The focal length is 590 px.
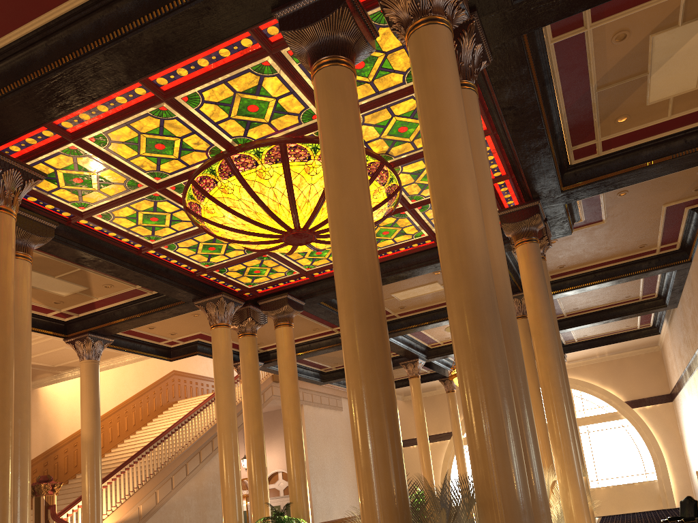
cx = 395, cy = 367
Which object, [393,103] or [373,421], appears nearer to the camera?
[373,421]

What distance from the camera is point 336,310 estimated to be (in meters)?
12.6

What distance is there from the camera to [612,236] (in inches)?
448

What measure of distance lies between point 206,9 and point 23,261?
13.6 feet

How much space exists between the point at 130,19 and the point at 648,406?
75.4 feet

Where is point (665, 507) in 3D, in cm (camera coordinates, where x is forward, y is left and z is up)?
(2260, -1037, -537)

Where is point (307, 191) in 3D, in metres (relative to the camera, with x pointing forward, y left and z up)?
(7.34, 1.12, 2.18)

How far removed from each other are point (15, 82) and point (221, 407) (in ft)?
20.0

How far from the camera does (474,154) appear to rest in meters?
5.03

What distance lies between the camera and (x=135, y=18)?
478 cm

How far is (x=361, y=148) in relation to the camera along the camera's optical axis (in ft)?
15.1

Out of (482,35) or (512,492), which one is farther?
(482,35)

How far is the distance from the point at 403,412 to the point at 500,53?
22418 mm

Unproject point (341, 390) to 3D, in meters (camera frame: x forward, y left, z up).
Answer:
(25.35, 2.29, -1.01)

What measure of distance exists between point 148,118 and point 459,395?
70.4ft

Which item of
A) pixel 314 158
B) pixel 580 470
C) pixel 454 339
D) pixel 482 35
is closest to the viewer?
pixel 454 339

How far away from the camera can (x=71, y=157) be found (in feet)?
22.0

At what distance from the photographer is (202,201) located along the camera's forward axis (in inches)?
299

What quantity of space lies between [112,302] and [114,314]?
0.37 metres

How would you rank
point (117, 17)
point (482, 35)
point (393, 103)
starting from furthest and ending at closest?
point (393, 103), point (482, 35), point (117, 17)

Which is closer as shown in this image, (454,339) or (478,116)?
(454,339)

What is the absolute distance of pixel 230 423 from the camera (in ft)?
33.9

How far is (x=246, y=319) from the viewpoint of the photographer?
37.2 ft
